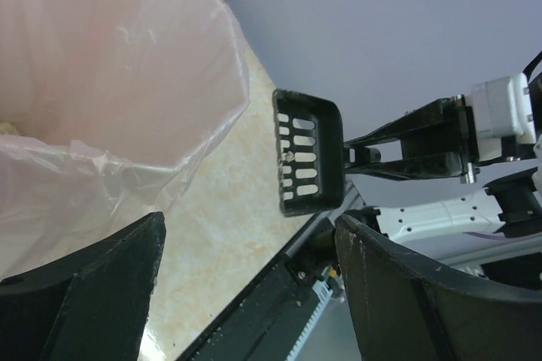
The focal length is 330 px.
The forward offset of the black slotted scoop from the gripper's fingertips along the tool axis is 139 mm.
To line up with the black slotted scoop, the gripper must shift right.
